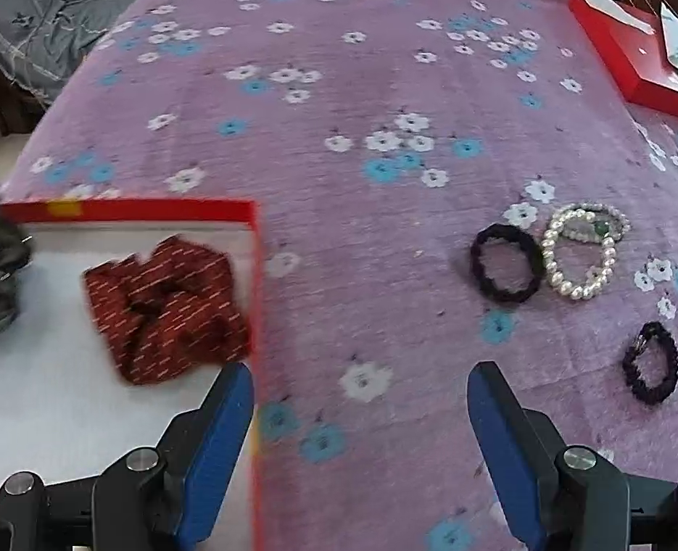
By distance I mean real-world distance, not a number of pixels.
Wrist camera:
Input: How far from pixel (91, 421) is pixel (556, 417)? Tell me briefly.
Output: About 26.9 centimeters.
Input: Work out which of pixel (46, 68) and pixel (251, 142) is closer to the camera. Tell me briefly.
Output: I'd say pixel (251, 142).
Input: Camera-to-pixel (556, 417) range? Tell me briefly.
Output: About 23.5 centimeters from the camera.
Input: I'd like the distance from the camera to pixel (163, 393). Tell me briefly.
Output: The camera is 22.7 centimeters from pixel (163, 393).
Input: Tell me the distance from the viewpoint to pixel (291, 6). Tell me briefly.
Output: Pixel (291, 6) sits about 44.3 centimeters away.
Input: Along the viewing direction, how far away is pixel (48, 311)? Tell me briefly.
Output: Roughly 23.9 centimeters from the viewpoint.
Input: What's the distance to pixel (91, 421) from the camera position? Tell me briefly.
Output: That's 21.3 centimeters.
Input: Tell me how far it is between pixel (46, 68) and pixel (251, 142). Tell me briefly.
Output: About 123.9 centimeters apart.
